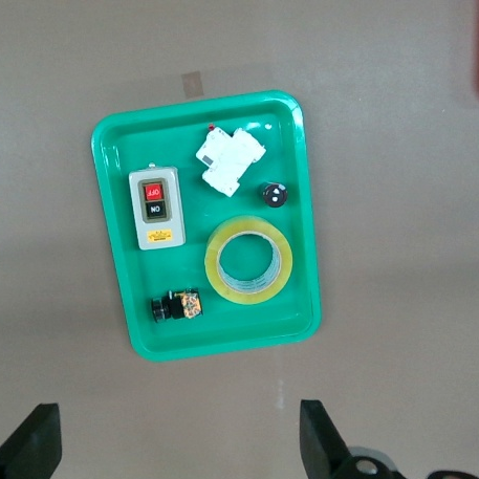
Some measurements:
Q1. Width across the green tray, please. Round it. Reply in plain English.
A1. For the green tray, the width is 0.26 m.

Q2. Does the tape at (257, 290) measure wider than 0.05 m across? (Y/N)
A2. Y

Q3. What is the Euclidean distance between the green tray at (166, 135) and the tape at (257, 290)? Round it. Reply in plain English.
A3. The straight-line distance between the green tray at (166, 135) and the tape at (257, 290) is 0.23 m.

